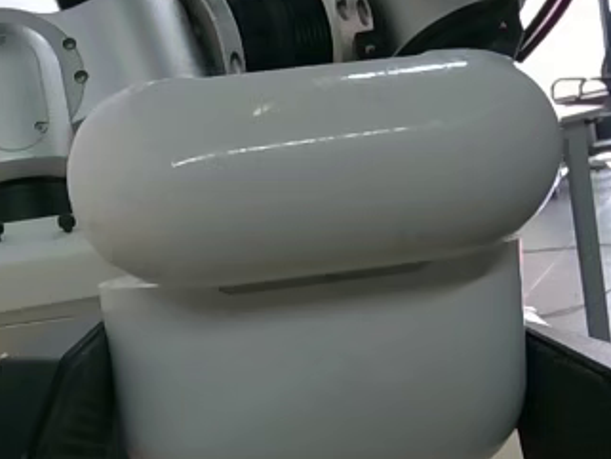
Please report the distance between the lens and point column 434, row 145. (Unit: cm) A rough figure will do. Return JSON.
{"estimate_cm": 8}
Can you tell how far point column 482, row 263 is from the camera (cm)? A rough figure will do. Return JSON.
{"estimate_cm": 8}
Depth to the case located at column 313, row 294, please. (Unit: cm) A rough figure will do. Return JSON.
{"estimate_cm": 8}
